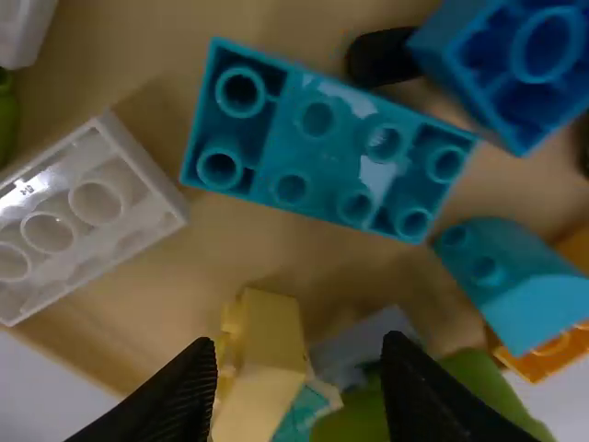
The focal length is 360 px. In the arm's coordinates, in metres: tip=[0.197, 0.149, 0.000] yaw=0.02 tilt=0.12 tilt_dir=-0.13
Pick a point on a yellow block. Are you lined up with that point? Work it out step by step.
Yellow block: pixel (262, 369)
Spot straight below the gripper: (291, 274)
Error right in the image: about -0.011 m
Error up in the image: about -0.012 m
Image right, in the arm's axes = (cos(yaw), sin(yaw)) = (cos(0.02), sin(0.02)) = (1.000, 0.020)
Image up, in the arm's axes = (-sin(yaw), cos(yaw)) = (-0.020, 1.000)
Move = error right * image right + error up * image up = -0.011 * (1.000, 0.020) + (-0.012) * (-0.020, 1.000) = (-0.011, -0.012) m
Target = tip + move = (0.197, 0.149) + (-0.011, -0.012) = (0.186, 0.137) m
Distance to move = sqrt((-0.011)^2 + (-0.012)^2) = 0.016 m
Lined up (within 0.02 m)? 0.016 < 0.02, so yes
